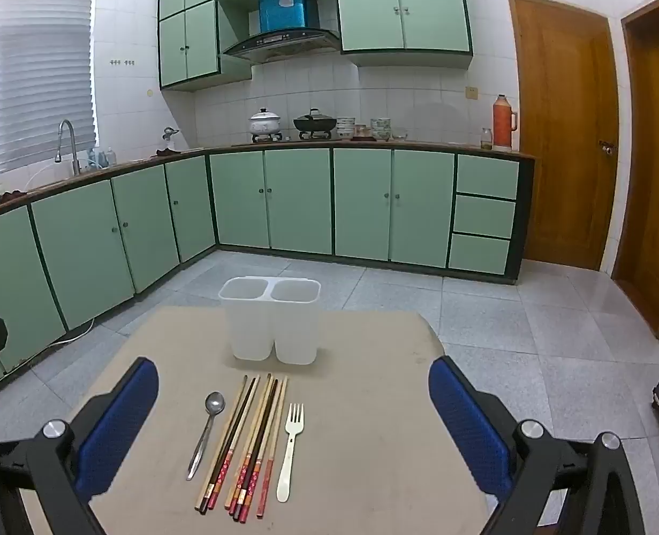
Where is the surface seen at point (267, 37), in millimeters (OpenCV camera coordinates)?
(-359, -1511, 1741)

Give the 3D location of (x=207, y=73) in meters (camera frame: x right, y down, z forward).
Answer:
(-0.847, -1.430, 1.976)

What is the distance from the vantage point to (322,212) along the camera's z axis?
2045 mm

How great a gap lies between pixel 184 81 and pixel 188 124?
0.532 meters

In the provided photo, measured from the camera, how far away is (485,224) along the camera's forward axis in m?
1.730

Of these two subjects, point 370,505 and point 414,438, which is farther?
point 414,438

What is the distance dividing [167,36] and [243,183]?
148.3 centimetres

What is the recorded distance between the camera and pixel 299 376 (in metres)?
0.483

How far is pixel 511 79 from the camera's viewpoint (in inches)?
68.92

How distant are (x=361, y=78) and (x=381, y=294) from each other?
1547mm

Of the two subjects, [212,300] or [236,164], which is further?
[236,164]

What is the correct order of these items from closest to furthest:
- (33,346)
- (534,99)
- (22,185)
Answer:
(33,346)
(22,185)
(534,99)

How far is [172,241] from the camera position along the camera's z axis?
1924mm

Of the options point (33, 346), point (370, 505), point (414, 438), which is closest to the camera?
point (370, 505)

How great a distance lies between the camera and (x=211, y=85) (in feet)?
7.800

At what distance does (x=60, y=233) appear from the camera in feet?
3.813

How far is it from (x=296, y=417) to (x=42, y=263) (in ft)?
4.772

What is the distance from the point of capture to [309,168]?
1952 mm

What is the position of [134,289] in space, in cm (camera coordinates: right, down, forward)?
(-110.8, 12.7, 163.8)

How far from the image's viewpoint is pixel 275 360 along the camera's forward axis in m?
0.519

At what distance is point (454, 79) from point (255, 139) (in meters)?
1.500

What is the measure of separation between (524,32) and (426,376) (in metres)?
2.447

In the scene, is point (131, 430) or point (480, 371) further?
point (480, 371)
